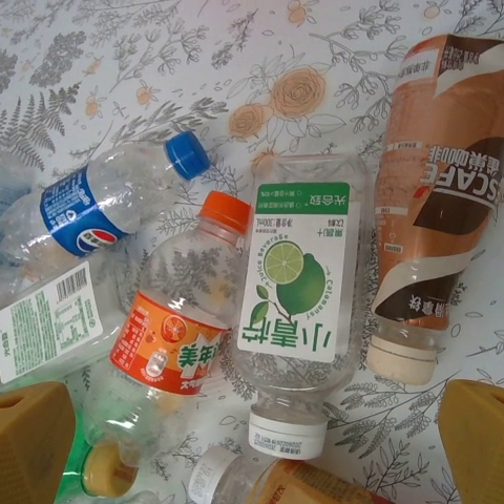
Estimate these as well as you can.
If tape were laid horizontally from the left edge of the picture, which would it reach using less tape, the lime-label bottle near (301, 305) or the orange-label bottle near (175, 336)? -> the orange-label bottle
If this photo were flipped left to right, would the brown coffee bottle near (441, 179) appear to the right or left of the lime-label bottle near (301, 305)? -> left
Which way, right or left, should the robot turn its wrist to bring the orange-label bottle near (175, 336) to the middle of the picture? -> left
Were the brown coffee bottle near (441, 179) dragged directly away from the gripper, would it drift right or left in this view? -> right
